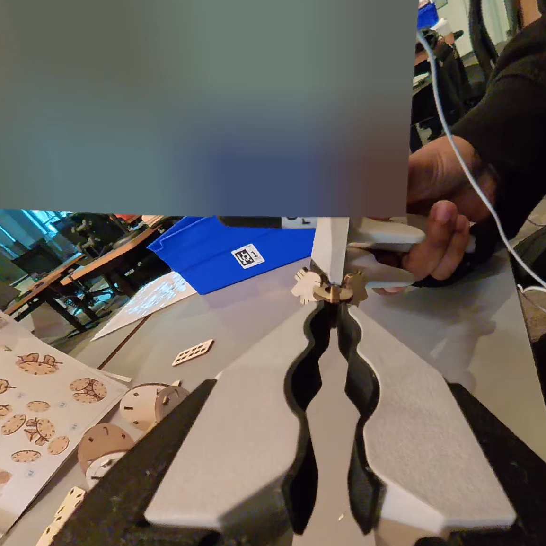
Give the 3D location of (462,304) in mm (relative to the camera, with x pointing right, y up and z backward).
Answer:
(138, -23, -257)

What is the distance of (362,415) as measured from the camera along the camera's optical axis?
0.099 meters

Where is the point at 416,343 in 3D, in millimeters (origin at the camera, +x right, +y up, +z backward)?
(102, -50, -250)

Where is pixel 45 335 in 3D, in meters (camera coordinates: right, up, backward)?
(-2.669, -0.843, -5.100)

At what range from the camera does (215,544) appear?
5.7 centimetres

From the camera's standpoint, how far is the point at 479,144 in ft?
0.908

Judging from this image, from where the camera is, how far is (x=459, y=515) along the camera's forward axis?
0.054 m

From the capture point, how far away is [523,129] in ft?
0.893

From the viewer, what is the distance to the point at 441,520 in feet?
0.175

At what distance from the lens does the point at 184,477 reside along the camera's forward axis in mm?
69

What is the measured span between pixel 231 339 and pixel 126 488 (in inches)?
14.56

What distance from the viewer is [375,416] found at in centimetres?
7.8

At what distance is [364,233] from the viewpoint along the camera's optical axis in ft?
0.647
